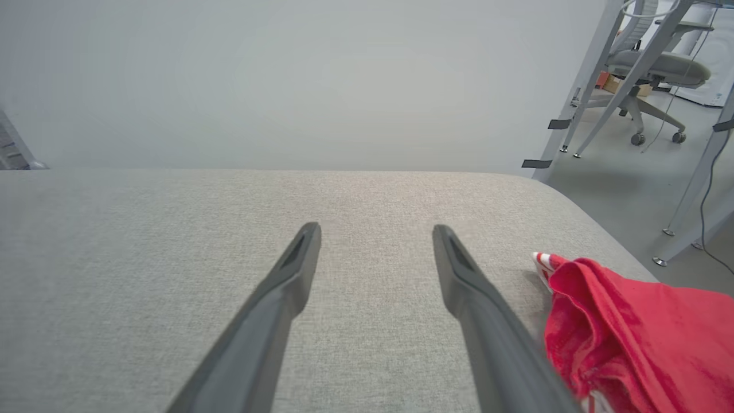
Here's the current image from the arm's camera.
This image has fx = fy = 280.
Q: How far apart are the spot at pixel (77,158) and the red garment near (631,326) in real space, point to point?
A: The 3D distance between the spot at pixel (77,158) and the red garment near (631,326) comes to 97.3 cm.
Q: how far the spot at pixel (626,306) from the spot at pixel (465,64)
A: The distance separating the spot at pixel (626,306) and the spot at pixel (465,64) is roughly 46.2 cm.
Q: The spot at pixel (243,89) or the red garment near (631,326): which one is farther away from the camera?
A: Looking at the spot at pixel (243,89) and the red garment near (631,326), the one further back is the spot at pixel (243,89).
